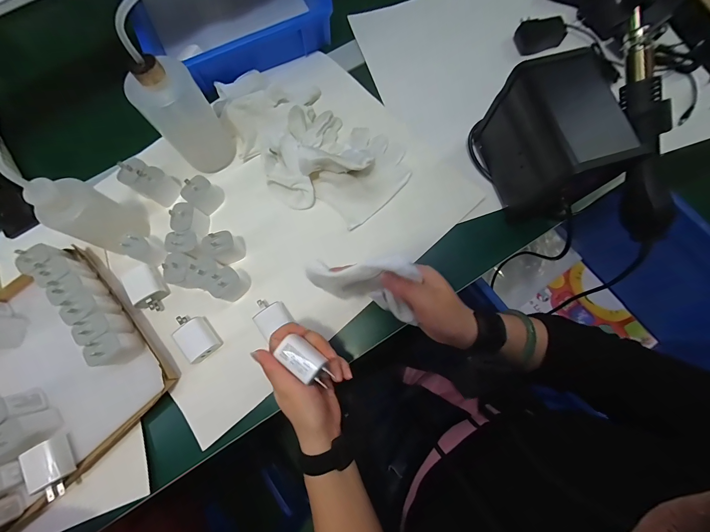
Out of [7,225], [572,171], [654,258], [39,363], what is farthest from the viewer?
[654,258]

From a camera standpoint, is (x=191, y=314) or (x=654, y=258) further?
(x=654, y=258)

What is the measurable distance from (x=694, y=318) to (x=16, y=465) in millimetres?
1129

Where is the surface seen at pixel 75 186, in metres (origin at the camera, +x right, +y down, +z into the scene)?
(-0.323, -0.092, 0.362)

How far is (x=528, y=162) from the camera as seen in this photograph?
38.8 centimetres

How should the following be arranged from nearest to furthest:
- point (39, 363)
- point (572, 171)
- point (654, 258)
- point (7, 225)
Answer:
point (572, 171)
point (39, 363)
point (7, 225)
point (654, 258)

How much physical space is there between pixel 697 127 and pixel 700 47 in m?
0.138

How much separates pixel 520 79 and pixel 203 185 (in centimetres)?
42.3

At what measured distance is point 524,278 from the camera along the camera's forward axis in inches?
32.38

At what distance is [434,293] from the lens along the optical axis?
0.300 metres

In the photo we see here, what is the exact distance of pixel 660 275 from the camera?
63.8 centimetres

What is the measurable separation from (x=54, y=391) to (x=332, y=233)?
416 mm

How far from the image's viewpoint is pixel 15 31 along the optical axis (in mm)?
606

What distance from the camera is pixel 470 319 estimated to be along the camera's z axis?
0.317m

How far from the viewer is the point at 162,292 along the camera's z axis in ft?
1.423

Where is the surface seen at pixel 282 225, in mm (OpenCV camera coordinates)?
(-113, -62, 487)

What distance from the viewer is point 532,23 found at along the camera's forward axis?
51.8 centimetres

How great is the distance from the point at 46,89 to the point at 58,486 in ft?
2.345

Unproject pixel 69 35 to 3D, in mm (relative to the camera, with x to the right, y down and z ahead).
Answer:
(-596, -480, 654)

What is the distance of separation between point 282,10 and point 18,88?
21.33 inches

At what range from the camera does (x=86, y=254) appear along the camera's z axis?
44.4cm

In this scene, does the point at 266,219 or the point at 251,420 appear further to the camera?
the point at 266,219
